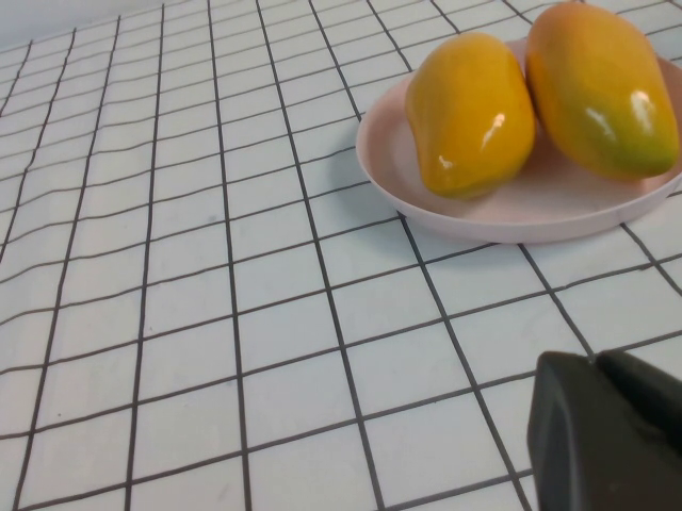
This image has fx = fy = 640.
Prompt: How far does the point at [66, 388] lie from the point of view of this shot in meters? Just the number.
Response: 0.311

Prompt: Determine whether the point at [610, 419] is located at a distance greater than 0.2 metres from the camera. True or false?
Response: false

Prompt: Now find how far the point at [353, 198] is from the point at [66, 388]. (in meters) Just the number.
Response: 0.181

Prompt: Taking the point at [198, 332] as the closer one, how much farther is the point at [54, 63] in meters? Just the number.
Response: 0.318

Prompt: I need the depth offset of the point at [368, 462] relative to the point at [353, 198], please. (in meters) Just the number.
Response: -0.125

